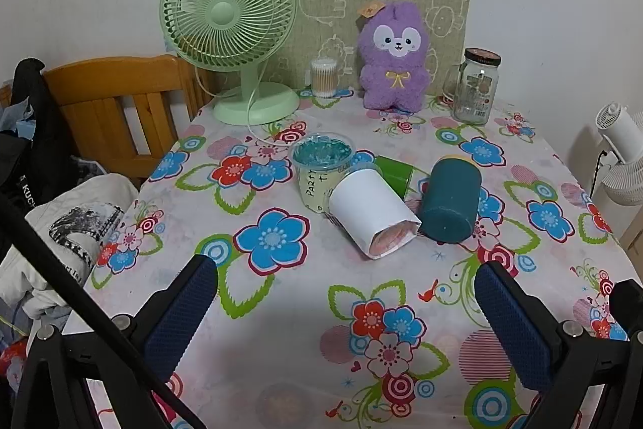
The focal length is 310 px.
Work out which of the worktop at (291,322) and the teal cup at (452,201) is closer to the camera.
The worktop is nearer.
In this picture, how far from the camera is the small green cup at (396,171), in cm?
It's roughly 36.2 cm from the lens.
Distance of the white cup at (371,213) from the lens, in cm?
Roughly 28.6 cm.
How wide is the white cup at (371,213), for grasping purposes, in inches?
That'd be about 2.5 in.
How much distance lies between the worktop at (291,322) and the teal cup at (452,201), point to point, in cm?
About 20.3 cm, straight-line.
